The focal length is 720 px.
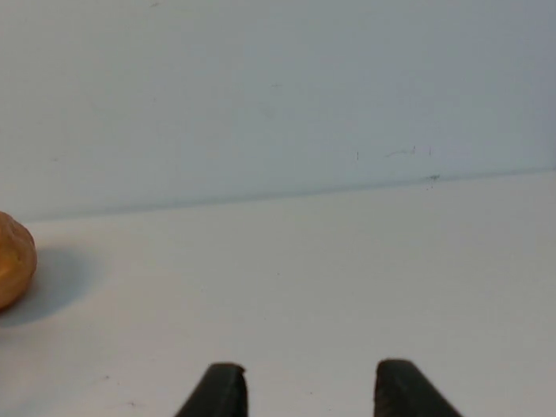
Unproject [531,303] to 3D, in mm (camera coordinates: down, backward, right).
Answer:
(60, -448, 159)

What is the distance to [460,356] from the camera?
406 millimetres

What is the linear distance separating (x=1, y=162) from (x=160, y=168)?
125 mm

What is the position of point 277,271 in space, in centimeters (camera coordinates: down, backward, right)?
(4.4, -49.9, -0.1)

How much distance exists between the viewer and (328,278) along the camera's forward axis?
48.6 cm

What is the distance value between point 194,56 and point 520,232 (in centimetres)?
27.7

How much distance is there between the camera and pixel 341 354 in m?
0.414

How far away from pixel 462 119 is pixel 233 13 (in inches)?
8.13

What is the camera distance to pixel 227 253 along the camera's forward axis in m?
0.526

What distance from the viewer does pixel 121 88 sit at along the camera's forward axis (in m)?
0.558

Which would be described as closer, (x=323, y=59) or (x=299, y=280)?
(x=299, y=280)

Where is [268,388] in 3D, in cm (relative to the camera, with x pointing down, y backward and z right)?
(9.9, -39.3, -0.5)

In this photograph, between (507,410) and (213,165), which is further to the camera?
(213,165)

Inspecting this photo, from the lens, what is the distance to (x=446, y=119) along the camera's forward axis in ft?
1.948

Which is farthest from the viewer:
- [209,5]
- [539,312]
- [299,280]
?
[209,5]

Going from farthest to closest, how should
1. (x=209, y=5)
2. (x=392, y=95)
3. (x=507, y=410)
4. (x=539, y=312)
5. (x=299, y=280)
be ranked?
(x=392, y=95) > (x=209, y=5) > (x=299, y=280) > (x=539, y=312) > (x=507, y=410)

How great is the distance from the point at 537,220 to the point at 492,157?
90 mm

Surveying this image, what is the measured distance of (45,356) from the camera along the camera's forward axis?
1.418 feet

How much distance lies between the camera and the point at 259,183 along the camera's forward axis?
1.987 feet

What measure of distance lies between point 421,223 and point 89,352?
0.861 feet

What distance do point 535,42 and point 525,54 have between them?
1.2 cm

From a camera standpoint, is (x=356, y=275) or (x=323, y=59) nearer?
(x=356, y=275)

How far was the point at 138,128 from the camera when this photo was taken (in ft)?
1.886
